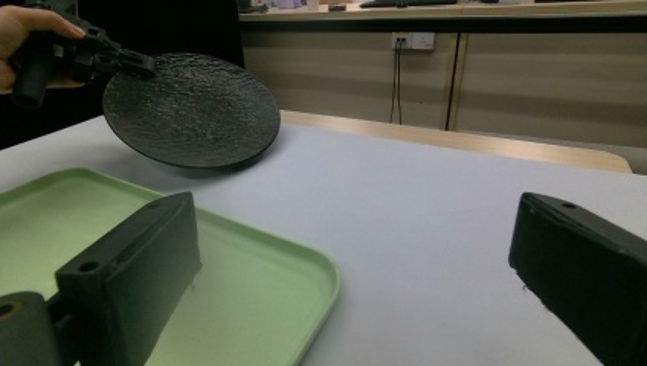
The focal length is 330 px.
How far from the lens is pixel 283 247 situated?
26.3 centimetres

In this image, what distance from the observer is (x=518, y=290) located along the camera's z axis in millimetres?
223

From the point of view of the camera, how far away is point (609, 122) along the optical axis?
1.255 meters

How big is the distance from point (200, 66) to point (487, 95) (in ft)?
4.183

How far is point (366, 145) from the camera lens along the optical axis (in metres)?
0.428

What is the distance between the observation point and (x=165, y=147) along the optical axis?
0.388 m

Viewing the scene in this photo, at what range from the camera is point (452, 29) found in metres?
1.224

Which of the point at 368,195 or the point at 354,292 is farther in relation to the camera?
the point at 368,195

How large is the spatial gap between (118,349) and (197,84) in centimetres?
45.8

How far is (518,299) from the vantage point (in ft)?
0.712

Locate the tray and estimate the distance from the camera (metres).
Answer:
[252,282], 0.240 metres

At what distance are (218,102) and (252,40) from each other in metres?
1.460

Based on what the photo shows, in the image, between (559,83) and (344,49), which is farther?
(344,49)

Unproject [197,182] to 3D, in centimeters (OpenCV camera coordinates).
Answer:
(-14.1, 0.0, 37.4)

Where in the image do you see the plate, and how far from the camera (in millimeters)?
(191, 109), 443 millimeters

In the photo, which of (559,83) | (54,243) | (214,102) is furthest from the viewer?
(559,83)

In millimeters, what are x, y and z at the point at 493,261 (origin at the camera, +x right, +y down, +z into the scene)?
(127, 59, 246)

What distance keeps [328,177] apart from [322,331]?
18.7 cm

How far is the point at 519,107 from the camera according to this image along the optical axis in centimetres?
135.8
